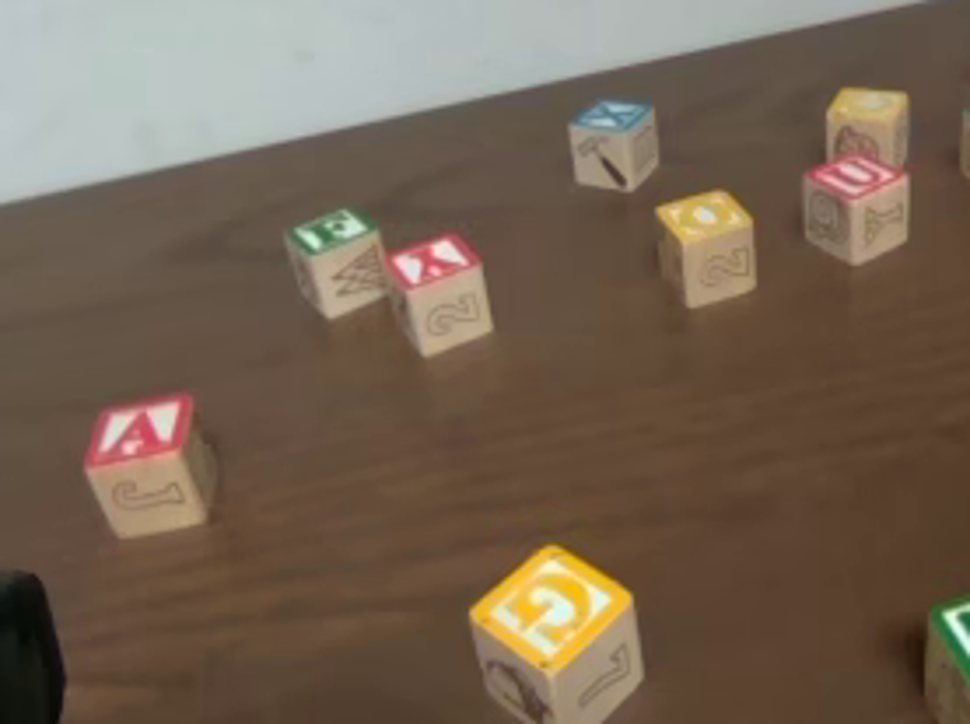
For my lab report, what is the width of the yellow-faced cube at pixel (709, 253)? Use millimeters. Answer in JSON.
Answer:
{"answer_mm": 36}
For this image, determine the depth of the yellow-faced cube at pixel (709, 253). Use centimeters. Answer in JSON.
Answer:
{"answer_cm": 42.3}
